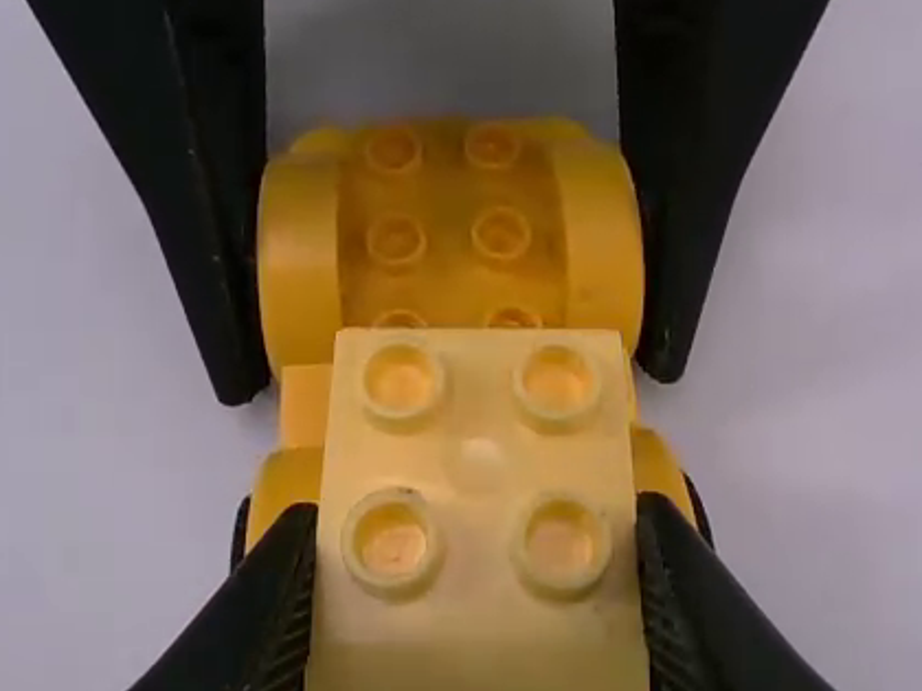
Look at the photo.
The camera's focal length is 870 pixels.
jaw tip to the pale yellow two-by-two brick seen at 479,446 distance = 0.014 m
